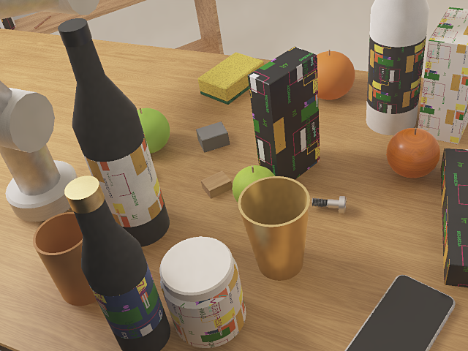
Operator: Between the cup at x=280, y=239 and the jar at x=202, y=292, how far is it?
Robot: 109 mm
Operator: how far the sponge at x=229, y=77 from the block at x=213, y=137
Robot: 155 mm
Operator: For a 30 mm opening, is the block at x=213, y=137 narrow enough? Reply YES or NO.
Robot: NO
Operator: How long is it, the cup at x=280, y=239?
Robot: 121 mm
